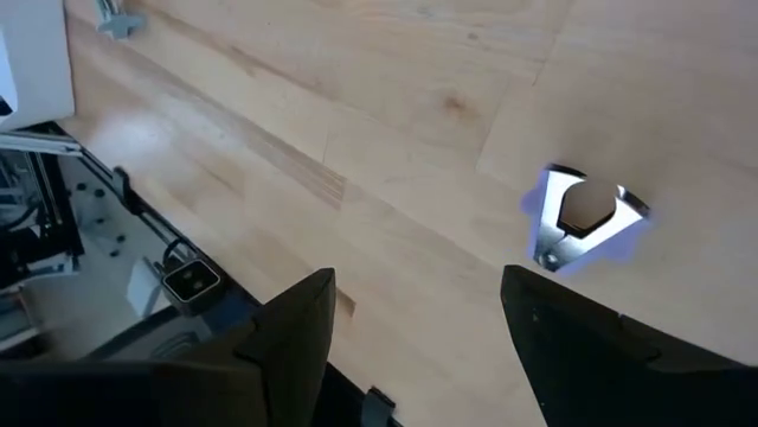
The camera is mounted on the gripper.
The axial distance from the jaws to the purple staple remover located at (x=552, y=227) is 6 centimetres.
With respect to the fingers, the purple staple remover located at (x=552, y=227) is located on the right.
